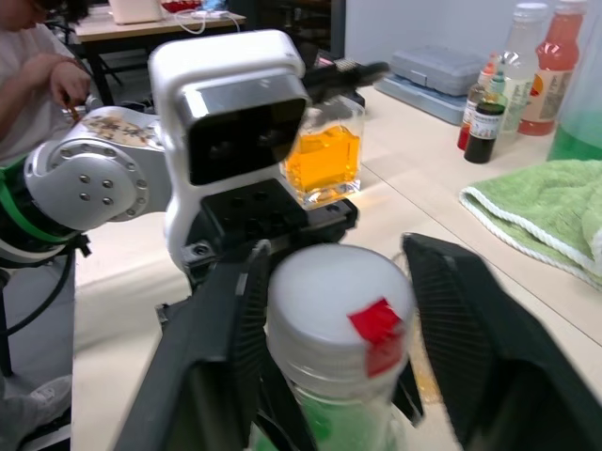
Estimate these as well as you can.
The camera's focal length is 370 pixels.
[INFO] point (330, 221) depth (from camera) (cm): 14.7
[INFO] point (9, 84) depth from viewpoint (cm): 88.2
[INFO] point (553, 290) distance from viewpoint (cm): 34.5
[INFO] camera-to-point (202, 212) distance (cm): 14.3
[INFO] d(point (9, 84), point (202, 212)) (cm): 105.0
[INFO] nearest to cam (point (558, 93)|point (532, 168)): point (532, 168)
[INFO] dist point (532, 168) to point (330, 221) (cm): 41.6
